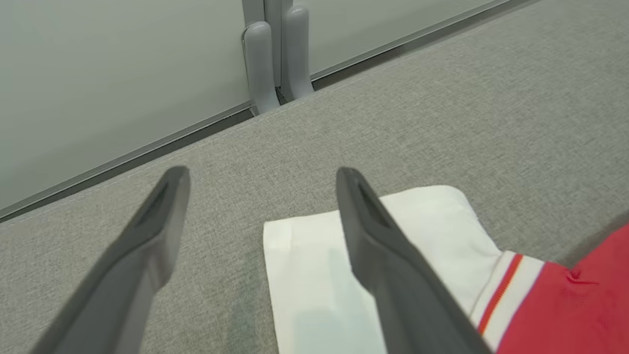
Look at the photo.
[INFO] the point at x=351, y=319 depth from viewpoint: 19cm
[INFO] the point at x=556, y=318 camera range: 19cm
[INFO] the point at x=520, y=206 depth: 23cm
[INFO] depth of the point at x=12, y=329: 18cm
[INFO] the point at x=543, y=39 camera range: 31cm
